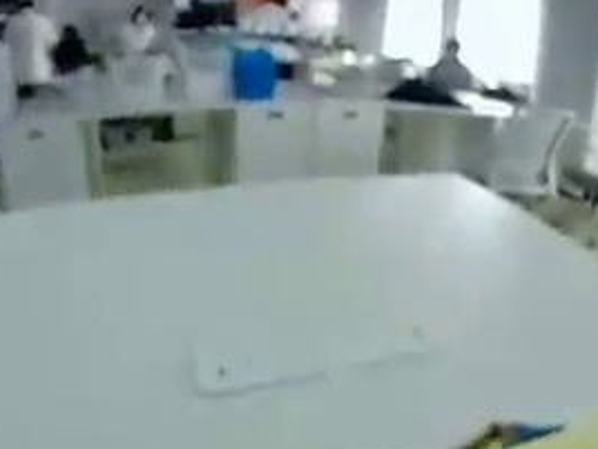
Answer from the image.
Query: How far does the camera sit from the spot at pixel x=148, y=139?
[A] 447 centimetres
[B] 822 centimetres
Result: A
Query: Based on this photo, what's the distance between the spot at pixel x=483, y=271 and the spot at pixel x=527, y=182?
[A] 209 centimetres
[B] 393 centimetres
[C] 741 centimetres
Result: A
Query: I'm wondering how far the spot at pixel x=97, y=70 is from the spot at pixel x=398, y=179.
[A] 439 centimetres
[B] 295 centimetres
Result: A
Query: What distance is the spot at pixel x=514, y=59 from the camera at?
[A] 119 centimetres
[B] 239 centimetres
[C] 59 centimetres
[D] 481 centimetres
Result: D
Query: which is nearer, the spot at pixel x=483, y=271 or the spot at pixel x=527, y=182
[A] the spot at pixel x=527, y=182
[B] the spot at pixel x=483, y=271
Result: B
